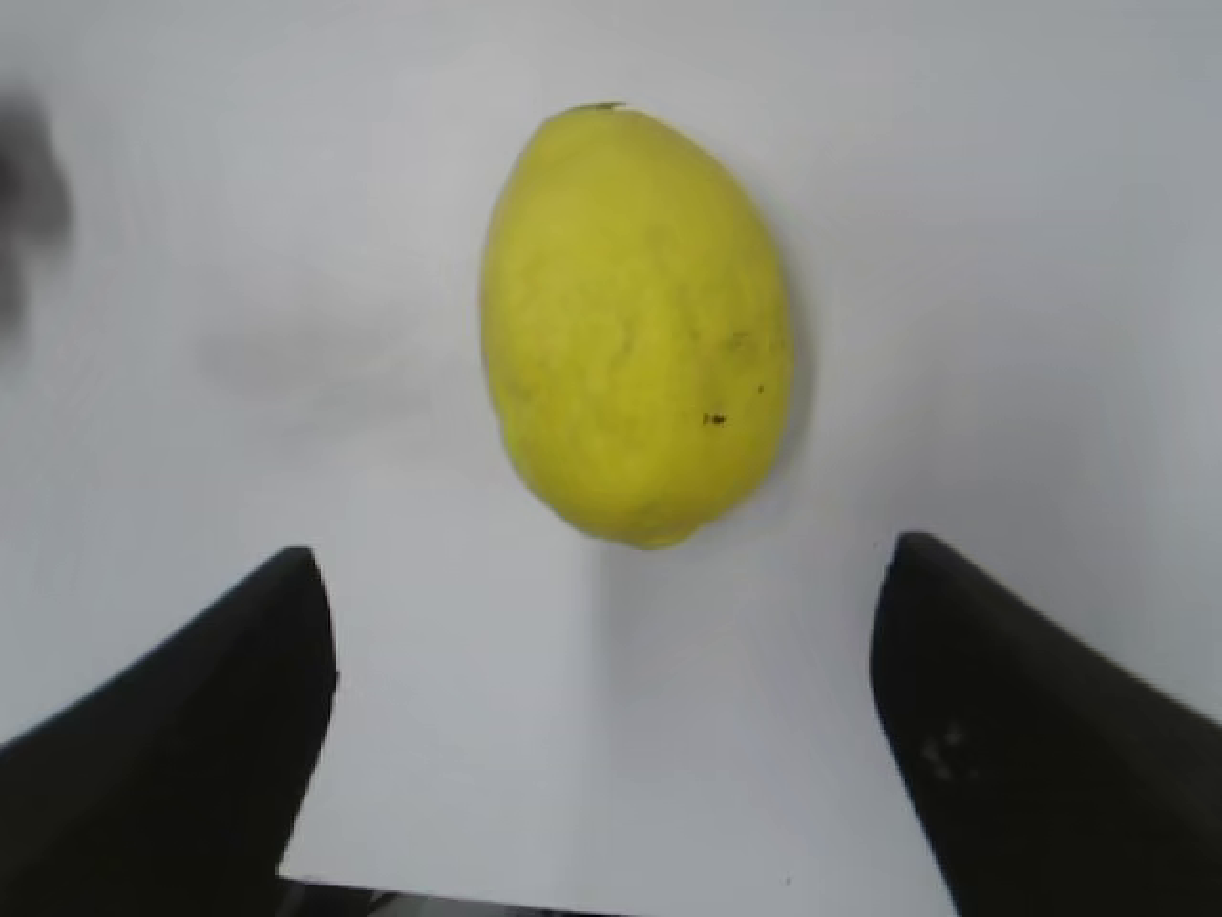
Question: Before I do anything, I need to know how wide the lemon is.
Answer: 5.8cm

Question: quick check: the lemon or the white table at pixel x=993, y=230 closer to cam?
Answer: The lemon

Question: Could you tell me how far apart the white table and the lemon at pixel x=636, y=327 really are?
Answer: 9.9cm

Question: Please, the length of the lemon?
Answer: 8.2cm

